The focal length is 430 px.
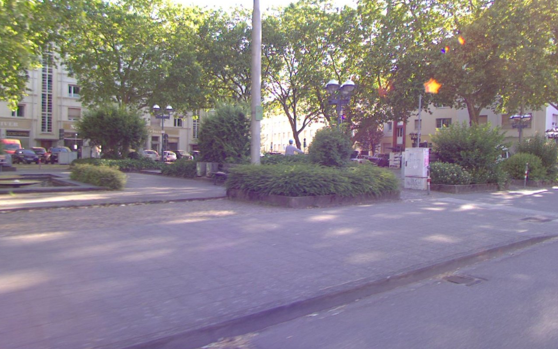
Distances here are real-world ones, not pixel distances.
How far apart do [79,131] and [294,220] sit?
20466 millimetres

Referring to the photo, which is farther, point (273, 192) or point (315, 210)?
point (273, 192)

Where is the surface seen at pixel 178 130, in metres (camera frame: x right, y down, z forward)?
(-15.52, -6.59, 66.04)

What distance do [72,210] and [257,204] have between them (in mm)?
4126

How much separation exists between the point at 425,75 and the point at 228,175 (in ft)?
92.4

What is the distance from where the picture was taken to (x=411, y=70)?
36.2 metres

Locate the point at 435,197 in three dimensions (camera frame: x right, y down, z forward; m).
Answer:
(4.90, 0.68, 13.72)

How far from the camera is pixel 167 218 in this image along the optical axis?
802 cm

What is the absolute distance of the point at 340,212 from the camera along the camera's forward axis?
379 inches

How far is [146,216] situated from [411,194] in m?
9.27

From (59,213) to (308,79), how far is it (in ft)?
133

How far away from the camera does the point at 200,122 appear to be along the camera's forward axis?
64.3 ft

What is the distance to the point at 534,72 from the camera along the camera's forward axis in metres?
25.3

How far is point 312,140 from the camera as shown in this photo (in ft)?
43.5

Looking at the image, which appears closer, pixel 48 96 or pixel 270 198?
pixel 270 198

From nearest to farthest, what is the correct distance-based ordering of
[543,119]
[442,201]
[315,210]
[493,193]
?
[315,210], [442,201], [493,193], [543,119]

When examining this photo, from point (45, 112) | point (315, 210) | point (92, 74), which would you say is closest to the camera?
point (315, 210)

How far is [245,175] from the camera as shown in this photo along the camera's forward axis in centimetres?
1199

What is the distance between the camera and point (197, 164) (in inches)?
755

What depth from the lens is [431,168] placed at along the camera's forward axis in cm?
1693

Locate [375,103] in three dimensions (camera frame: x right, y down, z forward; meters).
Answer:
(10.24, -7.18, 45.84)

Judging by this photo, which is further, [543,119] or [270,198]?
[543,119]

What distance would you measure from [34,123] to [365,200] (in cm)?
5303
